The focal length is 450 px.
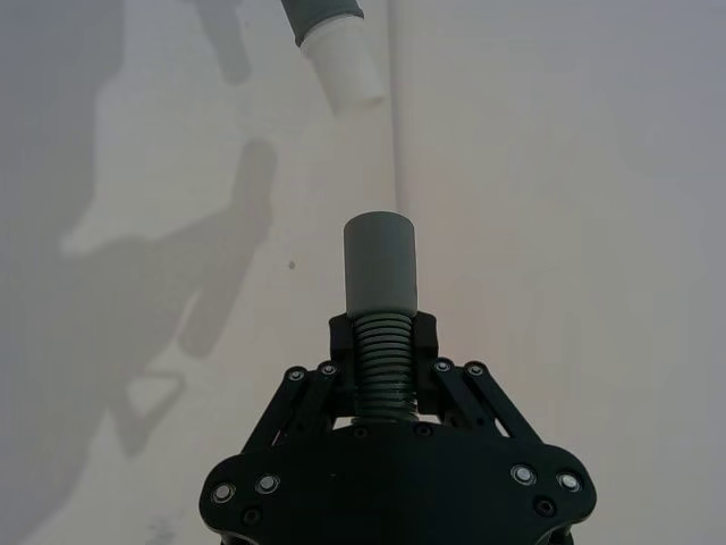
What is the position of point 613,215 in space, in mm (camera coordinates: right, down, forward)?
(182, -42, 325)

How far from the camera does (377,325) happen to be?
0.153 meters

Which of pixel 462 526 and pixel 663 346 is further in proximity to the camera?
pixel 663 346

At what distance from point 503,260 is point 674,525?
0.743 ft

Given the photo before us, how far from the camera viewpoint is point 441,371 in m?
0.144

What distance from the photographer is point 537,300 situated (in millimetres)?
366

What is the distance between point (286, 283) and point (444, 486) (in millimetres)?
218

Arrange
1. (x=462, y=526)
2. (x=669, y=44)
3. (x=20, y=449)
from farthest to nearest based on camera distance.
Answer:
(x=669, y=44)
(x=20, y=449)
(x=462, y=526)

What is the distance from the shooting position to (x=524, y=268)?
0.368 meters

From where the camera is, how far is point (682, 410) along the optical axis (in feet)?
1.012

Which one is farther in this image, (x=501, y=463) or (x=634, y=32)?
(x=634, y=32)

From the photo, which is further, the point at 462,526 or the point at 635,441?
the point at 635,441

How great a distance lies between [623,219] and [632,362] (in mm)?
105

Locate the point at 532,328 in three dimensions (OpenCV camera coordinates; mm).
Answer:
(139, 47, 369)

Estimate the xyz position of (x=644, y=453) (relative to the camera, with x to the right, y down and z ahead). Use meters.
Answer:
(0.204, 0.133, 0.322)

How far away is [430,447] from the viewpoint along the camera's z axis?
0.351ft

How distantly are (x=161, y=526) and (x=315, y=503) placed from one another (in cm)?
21.0

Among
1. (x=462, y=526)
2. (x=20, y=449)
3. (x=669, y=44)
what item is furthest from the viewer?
(x=669, y=44)

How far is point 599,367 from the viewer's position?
33.8cm

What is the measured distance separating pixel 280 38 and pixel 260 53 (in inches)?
0.76

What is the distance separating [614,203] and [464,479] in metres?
0.293

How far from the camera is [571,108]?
1.107 ft

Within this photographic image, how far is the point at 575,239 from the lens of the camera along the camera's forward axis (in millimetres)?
343
